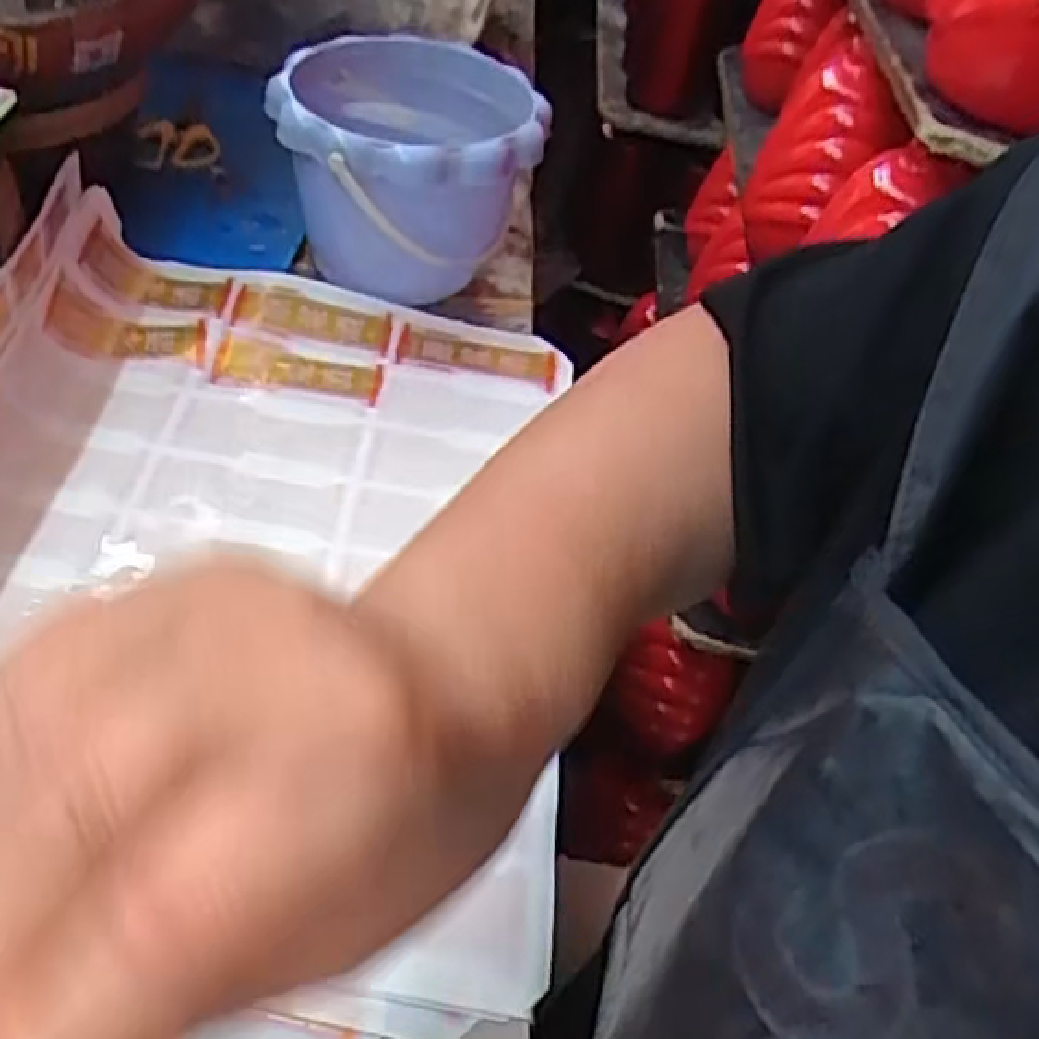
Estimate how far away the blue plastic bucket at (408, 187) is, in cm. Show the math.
Edge pixels: (266, 115), (552, 115)
Actual size ≈ 17.9 cm
Size in pixels = 552 − 266 = 286 px
Focal length ≈ 1050 px
Depth = focal length × actual size / size in pixels = 1050 × 17.9 / 286 = 65.7 cm
